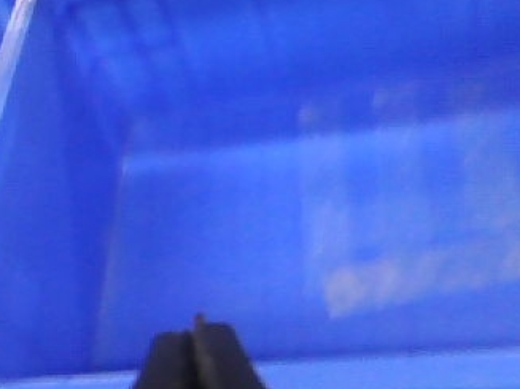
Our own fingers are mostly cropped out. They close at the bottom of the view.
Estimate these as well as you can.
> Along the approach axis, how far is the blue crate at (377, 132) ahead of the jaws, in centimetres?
approx. 41.5 cm
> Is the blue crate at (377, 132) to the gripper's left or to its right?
right
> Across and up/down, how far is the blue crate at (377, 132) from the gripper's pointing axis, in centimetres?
right 13.5 cm / down 9.1 cm
